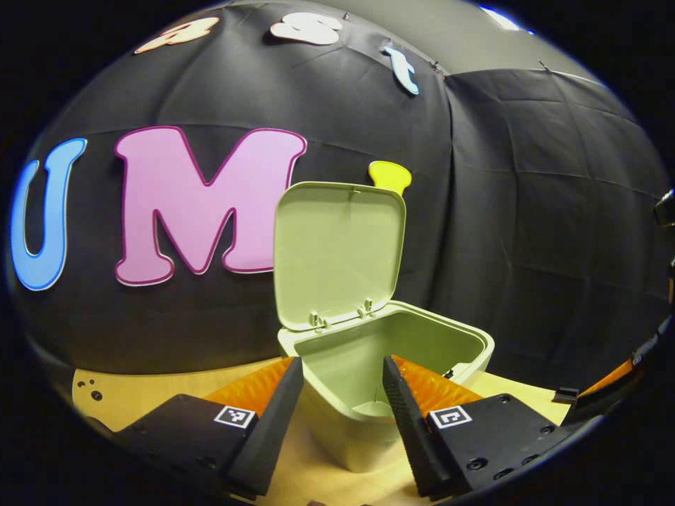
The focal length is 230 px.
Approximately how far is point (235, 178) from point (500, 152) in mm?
909

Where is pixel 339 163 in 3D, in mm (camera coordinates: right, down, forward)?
(5, -216, 444)

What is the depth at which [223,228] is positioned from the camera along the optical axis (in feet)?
1.14

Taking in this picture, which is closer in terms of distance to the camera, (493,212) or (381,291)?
(381,291)

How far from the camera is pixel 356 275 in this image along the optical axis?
302mm

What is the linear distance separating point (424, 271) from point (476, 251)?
0.23 metres

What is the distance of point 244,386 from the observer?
0.303ft

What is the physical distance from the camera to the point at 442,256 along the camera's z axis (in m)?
0.78

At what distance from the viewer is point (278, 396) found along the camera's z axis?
87 mm

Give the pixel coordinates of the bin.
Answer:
(346, 442)

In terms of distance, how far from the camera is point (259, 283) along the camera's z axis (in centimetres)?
41.6

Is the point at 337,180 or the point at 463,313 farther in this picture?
the point at 463,313

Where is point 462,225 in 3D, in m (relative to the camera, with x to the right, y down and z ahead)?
(0.471, -0.120, 0.756)

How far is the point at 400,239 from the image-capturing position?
332 mm

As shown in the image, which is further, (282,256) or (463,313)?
(463,313)

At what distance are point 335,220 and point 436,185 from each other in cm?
56.2

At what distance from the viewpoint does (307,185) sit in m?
0.24

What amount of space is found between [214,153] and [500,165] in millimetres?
910
